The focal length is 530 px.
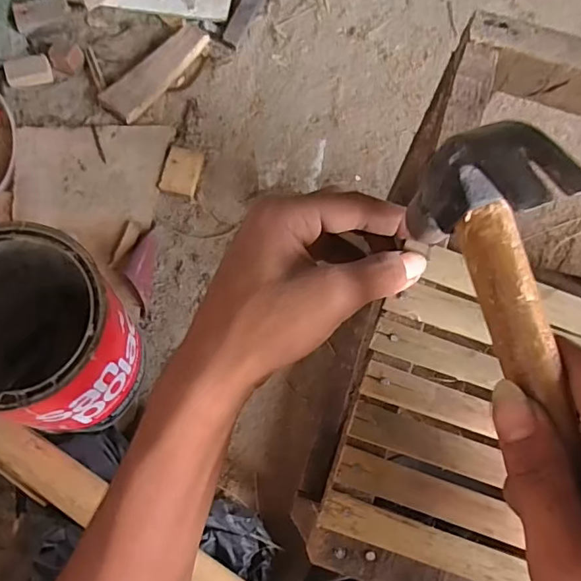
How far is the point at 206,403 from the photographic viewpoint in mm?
230

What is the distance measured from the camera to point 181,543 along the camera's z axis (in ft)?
0.81

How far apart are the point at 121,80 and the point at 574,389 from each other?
602 mm

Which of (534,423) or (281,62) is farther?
(281,62)

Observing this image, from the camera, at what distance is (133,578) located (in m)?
0.23

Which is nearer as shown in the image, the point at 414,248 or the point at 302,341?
the point at 302,341

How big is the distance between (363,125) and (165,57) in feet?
0.81

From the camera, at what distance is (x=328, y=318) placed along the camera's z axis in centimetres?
23.2

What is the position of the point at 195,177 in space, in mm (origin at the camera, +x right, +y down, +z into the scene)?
(-108, -124, 616)

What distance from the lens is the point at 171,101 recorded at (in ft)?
2.15

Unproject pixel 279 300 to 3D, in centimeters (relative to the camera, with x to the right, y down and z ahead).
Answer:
(-0.5, 0.6, 22.9)

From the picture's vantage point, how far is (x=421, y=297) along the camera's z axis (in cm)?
26.9

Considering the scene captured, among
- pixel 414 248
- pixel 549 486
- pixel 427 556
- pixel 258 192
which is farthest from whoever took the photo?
pixel 258 192

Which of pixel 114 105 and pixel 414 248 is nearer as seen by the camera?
pixel 414 248

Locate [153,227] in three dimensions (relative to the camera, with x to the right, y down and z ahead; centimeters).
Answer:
(-15.5, -6.7, 60.5)

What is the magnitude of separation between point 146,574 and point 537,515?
176 millimetres

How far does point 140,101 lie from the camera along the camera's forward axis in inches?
25.05

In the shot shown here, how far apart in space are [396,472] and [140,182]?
1.564ft

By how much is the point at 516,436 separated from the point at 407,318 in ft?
0.30

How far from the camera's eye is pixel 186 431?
228 millimetres

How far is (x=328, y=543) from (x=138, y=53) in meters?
0.62

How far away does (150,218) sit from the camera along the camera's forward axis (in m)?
0.60

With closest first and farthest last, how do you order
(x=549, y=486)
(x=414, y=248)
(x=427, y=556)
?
1. (x=549, y=486)
2. (x=427, y=556)
3. (x=414, y=248)
